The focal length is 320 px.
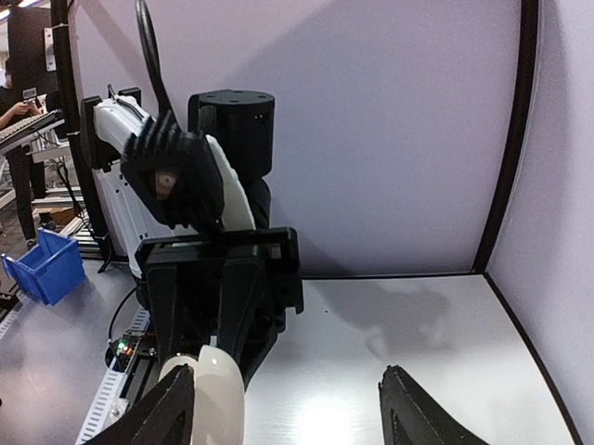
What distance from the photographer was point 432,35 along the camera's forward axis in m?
0.51

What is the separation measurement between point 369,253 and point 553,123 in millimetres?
528

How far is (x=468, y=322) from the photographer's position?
1.923 ft

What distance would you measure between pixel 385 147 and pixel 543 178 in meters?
0.36

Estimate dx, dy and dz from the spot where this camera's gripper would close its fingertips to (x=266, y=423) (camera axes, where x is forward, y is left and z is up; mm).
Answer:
(329, 34, -256)

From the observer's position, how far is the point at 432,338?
0.56 m

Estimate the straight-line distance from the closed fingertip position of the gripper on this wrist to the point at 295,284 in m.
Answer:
0.09

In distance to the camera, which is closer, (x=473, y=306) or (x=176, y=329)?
(x=176, y=329)

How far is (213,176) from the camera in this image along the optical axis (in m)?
0.14

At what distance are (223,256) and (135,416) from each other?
0.11m

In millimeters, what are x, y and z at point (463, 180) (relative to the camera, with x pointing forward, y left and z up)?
(657, -406, 99)

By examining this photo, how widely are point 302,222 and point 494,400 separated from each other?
0.55 meters

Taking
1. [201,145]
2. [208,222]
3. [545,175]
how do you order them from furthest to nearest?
[545,175] → [208,222] → [201,145]

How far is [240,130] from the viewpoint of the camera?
21.3cm

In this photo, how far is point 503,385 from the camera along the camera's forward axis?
0.44 metres

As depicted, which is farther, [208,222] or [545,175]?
[545,175]

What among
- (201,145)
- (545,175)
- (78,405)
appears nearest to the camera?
(201,145)

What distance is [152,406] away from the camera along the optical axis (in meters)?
0.07

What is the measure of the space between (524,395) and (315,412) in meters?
0.39

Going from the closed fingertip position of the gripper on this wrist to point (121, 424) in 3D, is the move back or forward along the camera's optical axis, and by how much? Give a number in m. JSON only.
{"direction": "back", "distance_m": 0.037}

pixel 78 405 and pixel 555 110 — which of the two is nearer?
pixel 78 405

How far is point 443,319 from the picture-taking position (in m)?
0.60

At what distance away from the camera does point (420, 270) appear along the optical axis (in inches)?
30.96

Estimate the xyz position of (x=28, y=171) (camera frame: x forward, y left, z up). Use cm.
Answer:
(196.6, 212.3, 42.5)

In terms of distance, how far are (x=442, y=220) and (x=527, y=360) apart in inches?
15.16

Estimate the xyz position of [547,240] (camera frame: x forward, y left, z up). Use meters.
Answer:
(0.507, -0.536, -0.036)

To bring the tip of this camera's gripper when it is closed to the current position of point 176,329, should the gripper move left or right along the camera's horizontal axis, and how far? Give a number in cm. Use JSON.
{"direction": "left", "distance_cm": 5.7}
